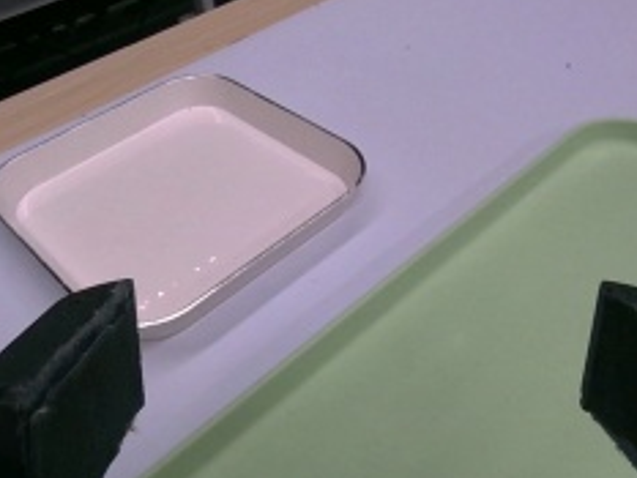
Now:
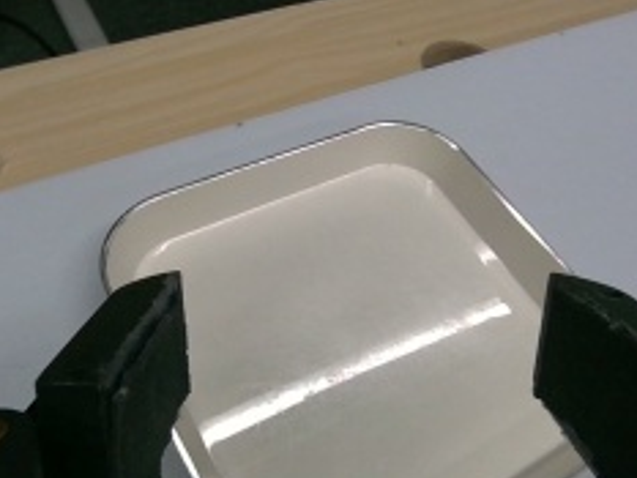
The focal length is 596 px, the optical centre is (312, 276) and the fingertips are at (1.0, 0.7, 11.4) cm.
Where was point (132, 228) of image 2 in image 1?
[5, 181]
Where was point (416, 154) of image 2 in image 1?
[208, 95]
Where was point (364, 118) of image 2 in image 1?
[167, 79]
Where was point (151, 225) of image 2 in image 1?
[20, 179]
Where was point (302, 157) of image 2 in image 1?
[121, 111]
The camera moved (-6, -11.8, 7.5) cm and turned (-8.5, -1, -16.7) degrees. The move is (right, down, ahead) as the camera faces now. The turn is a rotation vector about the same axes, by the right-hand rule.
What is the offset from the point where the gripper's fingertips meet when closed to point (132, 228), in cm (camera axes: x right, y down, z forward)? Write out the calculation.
In image 1: (5, 181)
Lens distortion: small
Corrected for the turn = (5, 181) rotated by (8.5, 1, 16.7) degrees = (59, 2)
Parallax in y = 2 − 228 = -226 px
Pixels from centre = 2 − 276 = -274 px
Depth = (focal length × move down − pixels from centre × move ahead) ÷ parallax = (596 × (-11.8) − (-274) × 7.5) ÷ (-226) = (-7032.8 − (-2055)) ÷ (-226) = -4977.8 ÷ (-226) = 22.0 cm
Right of the camera = (x − centre x) × depth ÷ focal length = (132 − 312) × 22.0 ÷ 596 = -6.6 cm
Down from the camera = (y − centre y) × depth ÷ focal length = (228 − 276) × 22.0 ÷ 596 = -1.8 cm
From the fingertips = (right, down, depth) − fingertips = (-6.6, -1.8, 22.0) − (1.0, 0.7, 11.4) = (-7.6, -2.5, 10.6) cm
Would closing now pinch that exact spot? no
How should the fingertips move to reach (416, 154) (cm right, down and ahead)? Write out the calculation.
In image 1: (208, 95)
Lens distortion: small
Corrected for the turn = (208, 95) rotated by (8.5, 1, 16.7) degrees = (285, -28)
Parallax in y = -28 − 154 = -182 px
Pixels from centre = -28 − 276 = -304 px
Depth = (focal length × move down − pixels from centre × move ahead) ÷ parallax = (596 × (-11.8) − (-304) × 7.5) ÷ (-182) = (-7032.8 − (-2280)) ÷ (-182) = -4752.8 ÷ (-182) = 26.1 cm
Right of the camera = (x − centre x) × depth ÷ focal length = (416 − 312) × 26.1 ÷ 596 = 4.6 cm
Down from the camera = (y − centre y) × depth ÷ focal length = (154 − 276) × 26.1 ÷ 596 = -5.3 cm
From the fingertips = (right, down, depth) − fingertips = (4.6, -5.3, 26.1) − (1.0, 0.7, 11.4) = (3.6, -6.0, 14.7) cm
Would closing now pinch that exact spot? no
